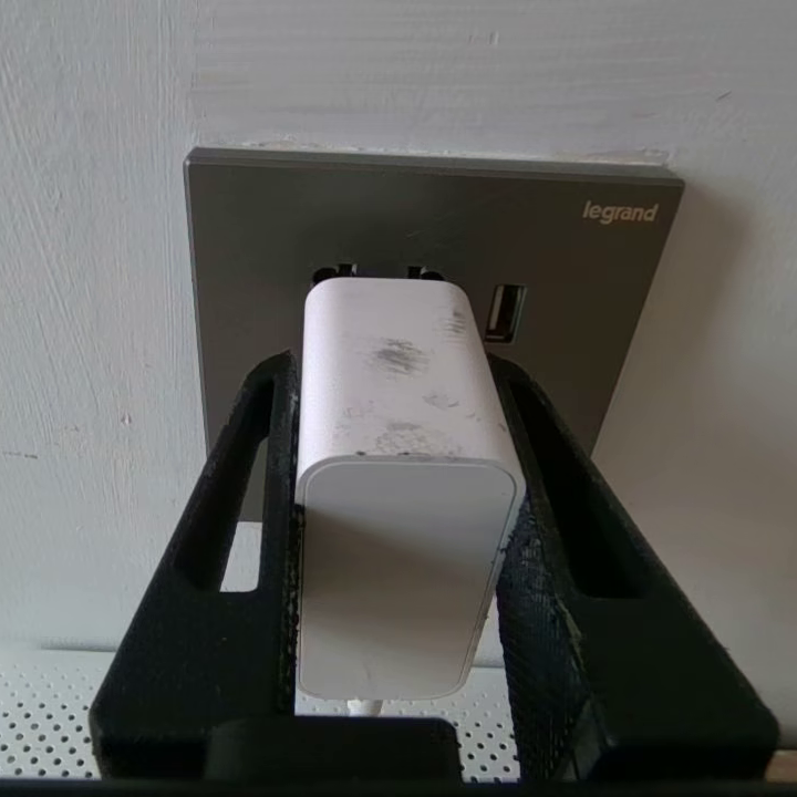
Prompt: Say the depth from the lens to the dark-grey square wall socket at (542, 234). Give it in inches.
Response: 4.9 in.

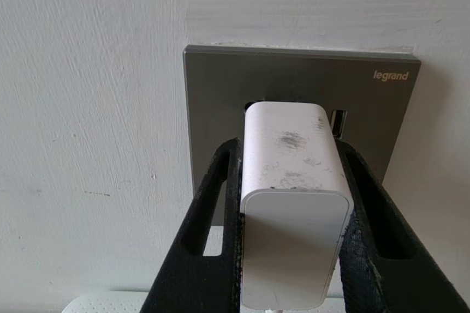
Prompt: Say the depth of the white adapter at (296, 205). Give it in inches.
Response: 3.6 in.

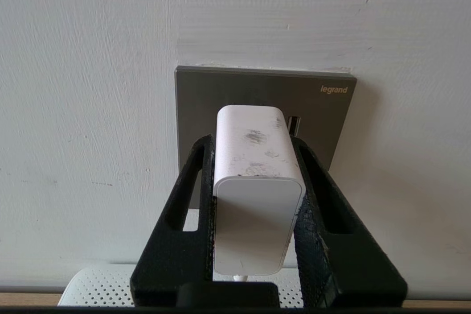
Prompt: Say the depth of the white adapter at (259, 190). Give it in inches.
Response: 3.7 in.

